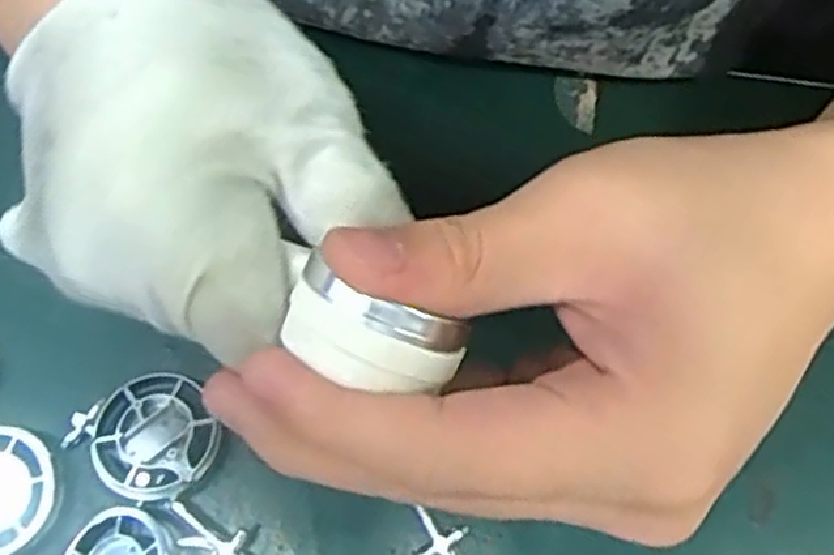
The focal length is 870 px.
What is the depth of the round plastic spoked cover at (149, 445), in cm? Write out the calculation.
Edges: (88, 439), (224, 439)
Physical size ≈ 4.3 cm
Size in the image = 224 − 88 = 136 px
Depth = focal length × physical size ÷ size in the image = 870 × 4.3 ÷ 136 = 27.5 cm
